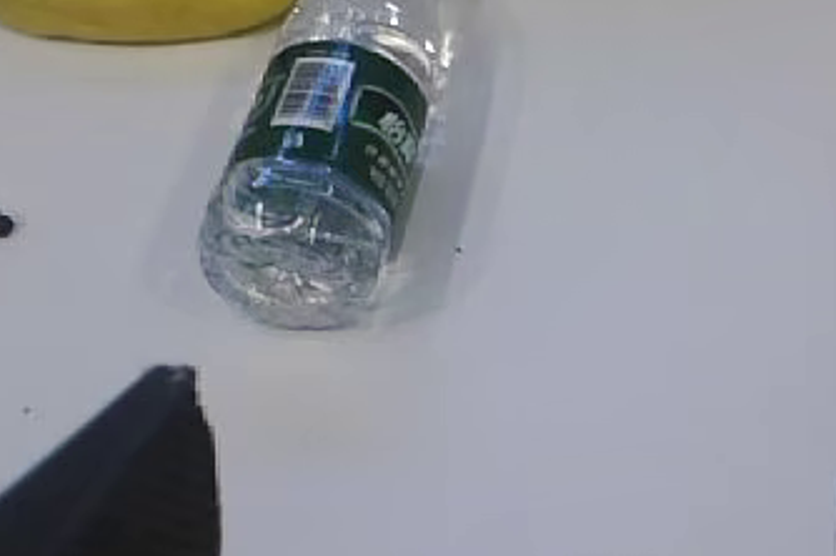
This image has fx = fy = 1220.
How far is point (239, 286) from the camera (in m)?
0.401
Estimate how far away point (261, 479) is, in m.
0.385
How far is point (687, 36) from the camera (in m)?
0.488
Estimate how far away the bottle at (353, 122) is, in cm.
41.6
